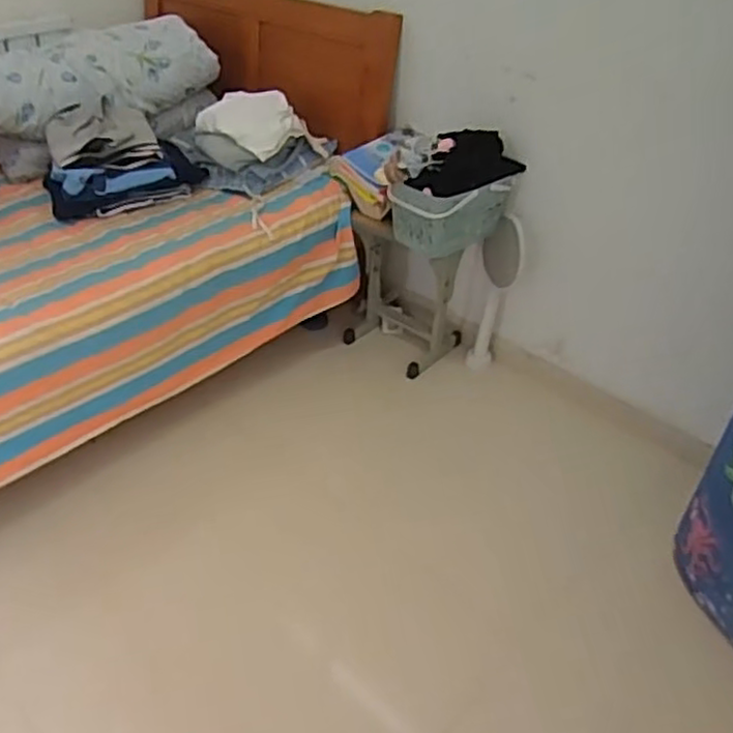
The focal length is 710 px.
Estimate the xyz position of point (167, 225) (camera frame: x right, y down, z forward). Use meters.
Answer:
(-0.587, -0.416, 2.074)

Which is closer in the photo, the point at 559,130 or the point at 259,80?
the point at 559,130

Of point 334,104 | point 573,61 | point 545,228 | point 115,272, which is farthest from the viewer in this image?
point 334,104

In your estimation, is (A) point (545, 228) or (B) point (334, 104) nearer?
(A) point (545, 228)

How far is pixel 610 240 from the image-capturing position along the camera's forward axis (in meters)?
1.932

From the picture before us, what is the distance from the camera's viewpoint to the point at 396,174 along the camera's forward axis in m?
1.821

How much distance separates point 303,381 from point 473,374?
56.6 cm

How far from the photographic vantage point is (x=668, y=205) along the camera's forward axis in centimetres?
174.9

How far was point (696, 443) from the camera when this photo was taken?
1.976 meters

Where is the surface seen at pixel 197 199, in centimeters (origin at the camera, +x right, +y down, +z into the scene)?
(-53.4, -52.7, 222.4)

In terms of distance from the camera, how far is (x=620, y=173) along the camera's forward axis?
1791 mm

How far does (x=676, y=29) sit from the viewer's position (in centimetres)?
151.3

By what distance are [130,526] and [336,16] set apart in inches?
65.49

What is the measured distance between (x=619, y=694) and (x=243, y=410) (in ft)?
4.346

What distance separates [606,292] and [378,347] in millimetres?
769

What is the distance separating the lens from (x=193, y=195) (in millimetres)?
2214

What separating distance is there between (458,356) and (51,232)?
131.7 cm

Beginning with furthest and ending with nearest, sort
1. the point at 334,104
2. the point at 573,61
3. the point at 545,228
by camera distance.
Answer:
1. the point at 334,104
2. the point at 545,228
3. the point at 573,61

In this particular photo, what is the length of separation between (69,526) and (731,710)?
5.541ft

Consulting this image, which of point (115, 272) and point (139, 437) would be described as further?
point (139, 437)

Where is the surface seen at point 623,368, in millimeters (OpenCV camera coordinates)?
(740, 4, 2097)

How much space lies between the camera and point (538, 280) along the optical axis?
2.165 meters

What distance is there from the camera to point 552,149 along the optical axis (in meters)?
1.866
